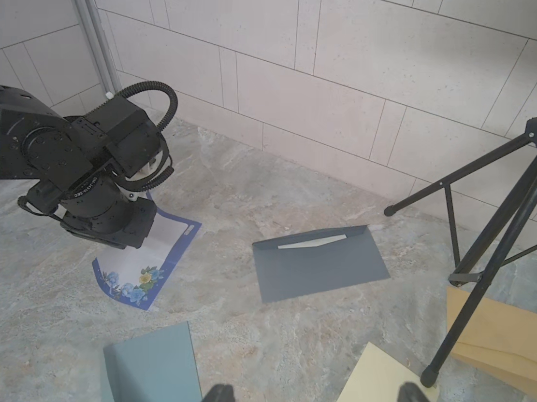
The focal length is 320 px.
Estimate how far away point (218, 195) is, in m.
0.64
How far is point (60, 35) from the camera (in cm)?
65.8
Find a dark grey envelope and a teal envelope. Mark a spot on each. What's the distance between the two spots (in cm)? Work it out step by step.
Dark grey envelope: pixel (341, 263), depth ≈ 56.6 cm
Teal envelope: pixel (151, 388), depth ≈ 41.2 cm
Gap in the image plane ≈ 28.4 cm
Depth gap = 56.6 − 41.2 = 15.4 cm
Straight-line distance = √(gap in the image plane² + depth gap²) = √(28.4² + 15.4²) = 32.3 cm
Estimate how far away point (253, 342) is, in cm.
46.5
